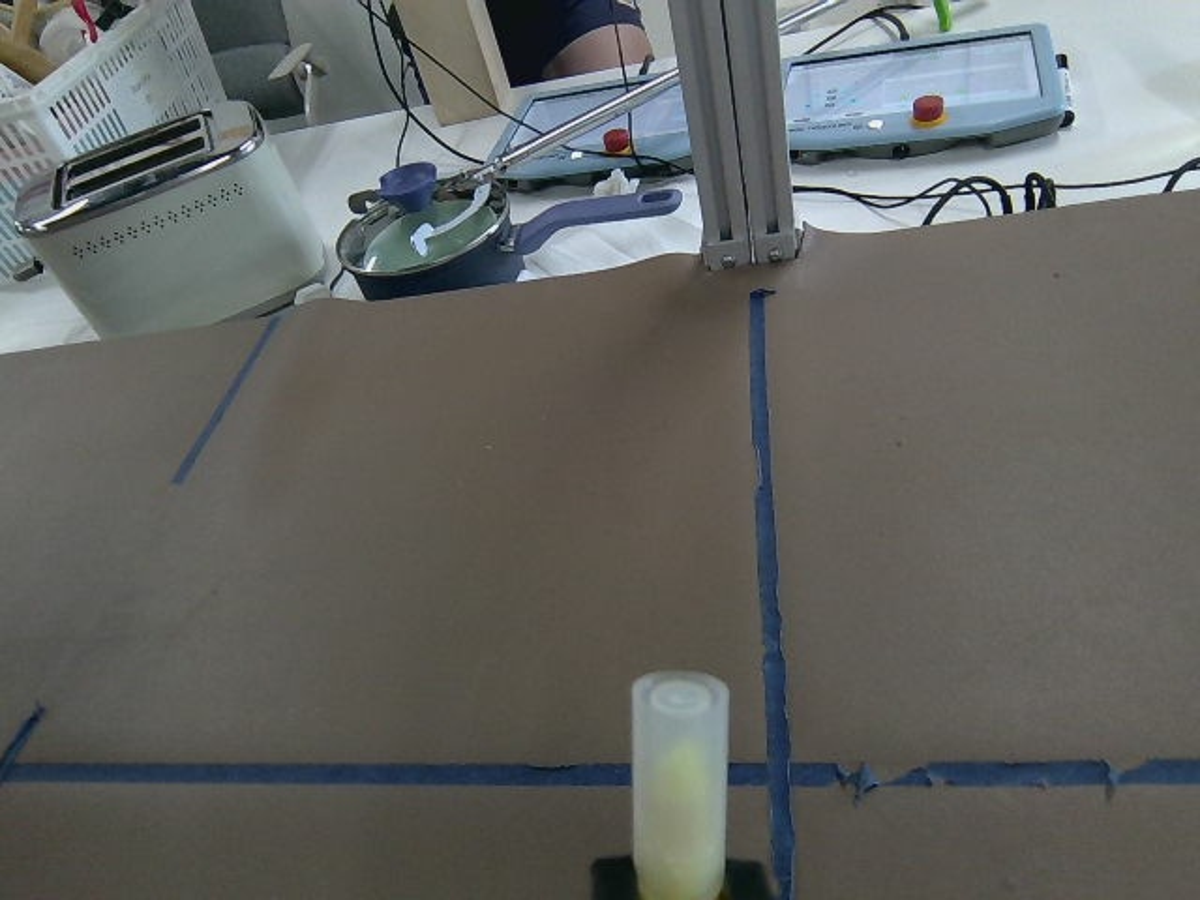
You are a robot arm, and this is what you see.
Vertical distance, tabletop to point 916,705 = 0.0 in
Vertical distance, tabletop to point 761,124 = 4.3 in
